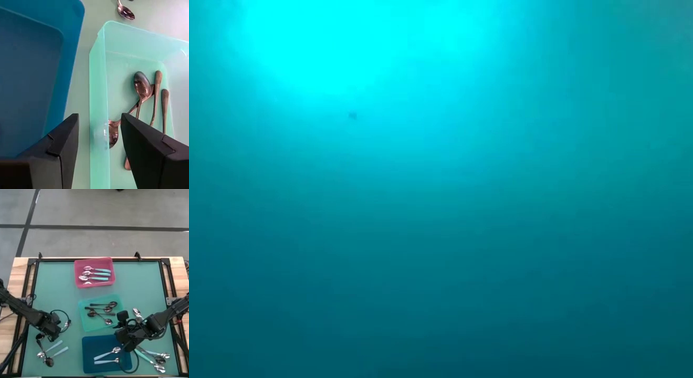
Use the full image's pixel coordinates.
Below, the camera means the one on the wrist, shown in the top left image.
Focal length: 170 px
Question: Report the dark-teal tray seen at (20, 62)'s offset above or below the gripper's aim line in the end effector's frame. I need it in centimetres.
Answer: up by 1.3

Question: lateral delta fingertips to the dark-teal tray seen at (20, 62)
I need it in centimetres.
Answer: left by 10.6

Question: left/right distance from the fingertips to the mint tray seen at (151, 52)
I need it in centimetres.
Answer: right by 10.7

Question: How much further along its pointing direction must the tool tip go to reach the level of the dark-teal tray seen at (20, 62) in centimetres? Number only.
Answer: 14.7

